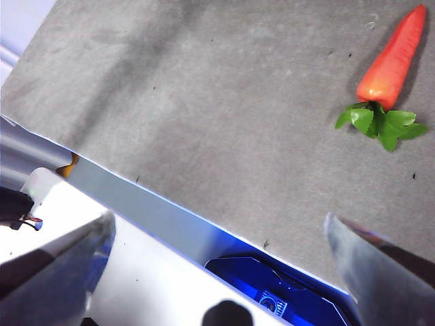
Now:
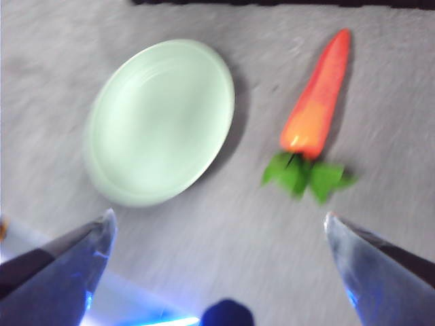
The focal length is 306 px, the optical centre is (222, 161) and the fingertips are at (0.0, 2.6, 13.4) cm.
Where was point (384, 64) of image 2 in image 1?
out of view
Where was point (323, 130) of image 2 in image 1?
[398, 85]
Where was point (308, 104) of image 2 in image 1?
[385, 62]
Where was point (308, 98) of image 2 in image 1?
[385, 57]
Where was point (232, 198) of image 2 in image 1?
[304, 143]
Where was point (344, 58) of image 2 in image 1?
[420, 29]
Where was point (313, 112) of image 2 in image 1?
[390, 68]
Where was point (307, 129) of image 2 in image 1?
[382, 82]
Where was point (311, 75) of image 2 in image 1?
[387, 41]
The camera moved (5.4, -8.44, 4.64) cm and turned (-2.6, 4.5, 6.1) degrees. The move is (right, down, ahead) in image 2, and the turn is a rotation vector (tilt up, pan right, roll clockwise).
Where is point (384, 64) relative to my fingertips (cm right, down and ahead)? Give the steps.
Same point in image 1: out of view, so can't triangulate
Depth ≈ 30.1 cm
Right of the camera = (x - centre x) * depth / focal length = (384 - 222) * 30.1 / 306 = 15.9 cm
Down from the camera = (y - centre y) * depth / focal length = (64 - 161) * 30.1 / 306 = -9.5 cm
Offset = (right, down, depth) - fingertips = (15.9, -9.5, 30.1) - (0.0, 2.6, 13.4) = (15.9, -12.1, 16.7) cm
Is that point where the fingertips would close? no
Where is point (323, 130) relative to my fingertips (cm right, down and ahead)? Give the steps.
Same point in image 1: (398, 85)
Lens distortion: small
With the camera's turn undone = (398, 85) rotated by (2.6, -4.5, -6.1) degrees = (360, 57)
Parallax in y = 57 - 130 = -73 px
Pixels from centre = 57 - 161 = -104 px
Depth = (focal length * move down - pixels from centre * move ahead) / parallax = (306 * (-8.44) - (-104) * 4.64) / (-73) = (-2582.64 - (-482.56)) / (-73) = -2100.08 / (-73) = 28.8 cm
Right of the camera = (x - centre x) * depth / focal length = (323 - 222) * 28.8 / 306 = 9.5 cm
Down from the camera = (y - centre y) * depth / focal length = (130 - 161) * 28.8 / 306 = -2.9 cm
Offset = (right, down, depth) - fingertips = (9.5, -2.9, 28.8) - (0.0, 2.6, 13.4) = (9.5, -5.5, 15.4) cm
Is that point where the fingertips would close? no
